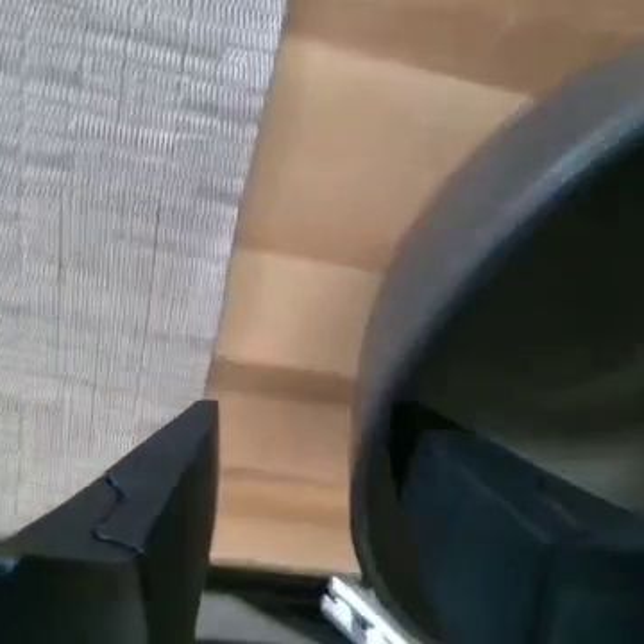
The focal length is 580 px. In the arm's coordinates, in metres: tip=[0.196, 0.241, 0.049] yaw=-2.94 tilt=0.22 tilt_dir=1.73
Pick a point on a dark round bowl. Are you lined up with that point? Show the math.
Dark round bowl: pixel (605, 340)
Where the gripper would land: (299, 269)
Error right in the picture ≈ 0.075 m
Error up in the picture ≈ -0.006 m
Picture right, in the arm's axes = (cos(yaw), sin(yaw)) = (cos(-2.94), sin(-2.94)) = (-0.980, -0.200)
Picture up, in the arm's axes = (-sin(yaw), cos(yaw)) = (0.200, -0.980)
Move = error right * picture right + error up * picture up = 0.075 * (-0.980, -0.200) + (-0.006) * (0.200, -0.980) = (-0.075, -0.009) m
Goal = tip + move = (0.196, 0.241) + (-0.075, -0.009) = (0.121, 0.232) m
Length of the move = sqrt((-0.075)^2 + (-0.009)^2) = 0.076 m
Lined up (within 0.02 m)? 0.076 >= 0.02, so no
